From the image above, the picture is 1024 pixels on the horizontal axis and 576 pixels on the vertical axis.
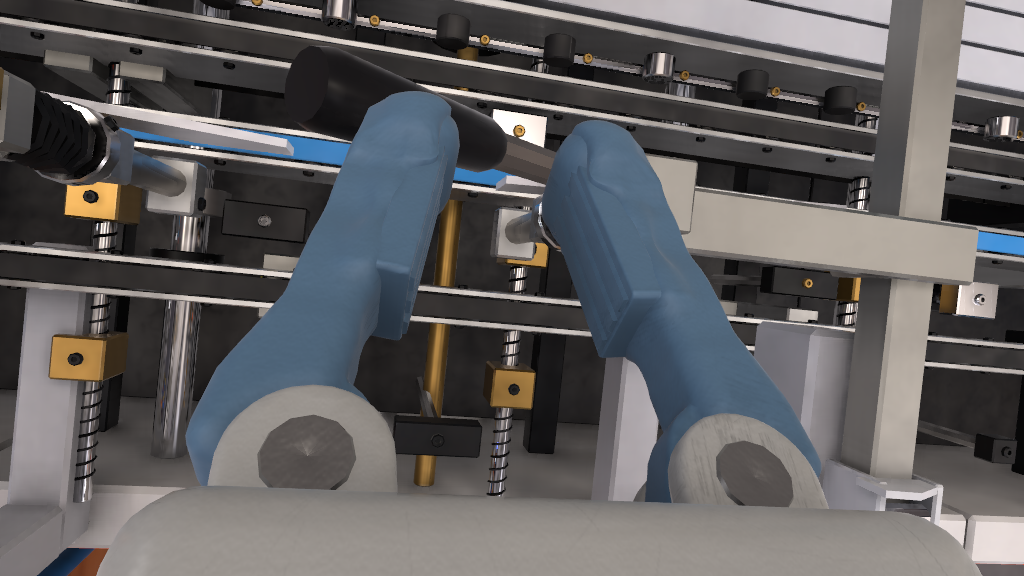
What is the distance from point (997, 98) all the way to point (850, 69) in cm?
17.8

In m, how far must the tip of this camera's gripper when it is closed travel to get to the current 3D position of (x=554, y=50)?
0.504

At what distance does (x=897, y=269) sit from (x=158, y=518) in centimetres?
37.1

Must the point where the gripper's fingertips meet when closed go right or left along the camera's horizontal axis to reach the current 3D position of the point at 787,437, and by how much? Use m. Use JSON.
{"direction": "right", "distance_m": 0.037}

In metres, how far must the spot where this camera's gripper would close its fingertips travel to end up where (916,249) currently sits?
0.306

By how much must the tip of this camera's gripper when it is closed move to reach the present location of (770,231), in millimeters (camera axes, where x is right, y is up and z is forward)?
(132, 4, 201)

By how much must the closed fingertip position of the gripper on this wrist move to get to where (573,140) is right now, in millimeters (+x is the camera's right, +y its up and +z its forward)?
(13, 2, -8)

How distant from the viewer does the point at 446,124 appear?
0.350 feet

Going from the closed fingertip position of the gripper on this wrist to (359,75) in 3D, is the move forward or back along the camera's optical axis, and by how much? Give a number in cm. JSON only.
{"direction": "forward", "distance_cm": 2.0}

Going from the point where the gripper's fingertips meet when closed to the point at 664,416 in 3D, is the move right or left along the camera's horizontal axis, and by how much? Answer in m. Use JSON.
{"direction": "right", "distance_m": 0.024}

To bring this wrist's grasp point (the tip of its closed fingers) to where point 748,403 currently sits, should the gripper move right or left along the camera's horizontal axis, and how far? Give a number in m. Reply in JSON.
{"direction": "right", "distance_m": 0.033}

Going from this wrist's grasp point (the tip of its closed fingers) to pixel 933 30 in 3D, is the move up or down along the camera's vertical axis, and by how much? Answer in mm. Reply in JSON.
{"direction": "up", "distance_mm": 121}

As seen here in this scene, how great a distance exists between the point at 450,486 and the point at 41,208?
0.781 m

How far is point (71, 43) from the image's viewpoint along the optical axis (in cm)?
54.9

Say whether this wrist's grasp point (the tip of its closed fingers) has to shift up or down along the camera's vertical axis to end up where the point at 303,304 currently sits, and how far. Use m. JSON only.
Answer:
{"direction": "down", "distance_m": 0.026}

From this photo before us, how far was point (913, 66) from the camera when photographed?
0.362 metres

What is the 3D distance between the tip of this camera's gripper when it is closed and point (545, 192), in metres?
0.010

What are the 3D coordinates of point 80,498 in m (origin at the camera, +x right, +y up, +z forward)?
(-0.405, -0.197, 0.600)

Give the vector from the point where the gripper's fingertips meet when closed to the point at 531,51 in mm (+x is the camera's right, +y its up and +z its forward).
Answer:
(20, 199, 481)

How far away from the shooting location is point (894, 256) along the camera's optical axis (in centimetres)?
33.6
